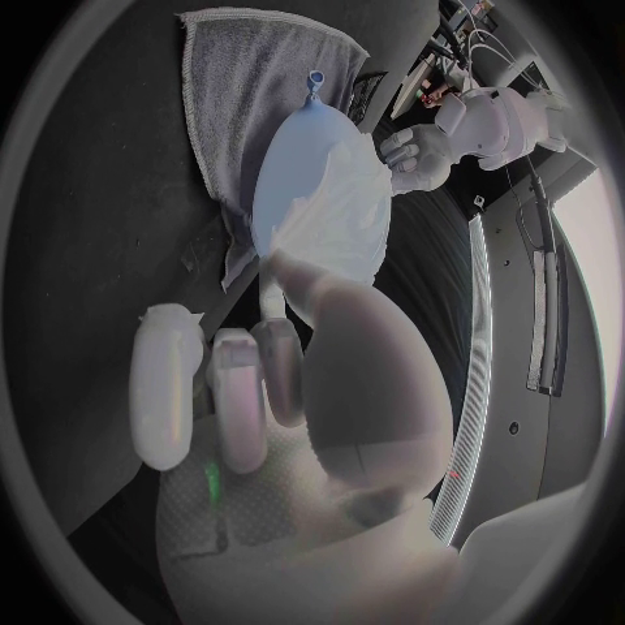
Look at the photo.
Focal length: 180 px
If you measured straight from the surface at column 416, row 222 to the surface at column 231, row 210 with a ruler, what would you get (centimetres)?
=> Around 151.9 centimetres
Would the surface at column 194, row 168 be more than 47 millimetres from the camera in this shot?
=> Yes
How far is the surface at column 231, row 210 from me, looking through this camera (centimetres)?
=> Around 15.7 centimetres
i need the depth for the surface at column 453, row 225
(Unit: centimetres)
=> Around 151.2 centimetres
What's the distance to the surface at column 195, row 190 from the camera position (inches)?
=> Around 4.6 inches
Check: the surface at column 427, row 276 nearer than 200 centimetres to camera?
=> Yes
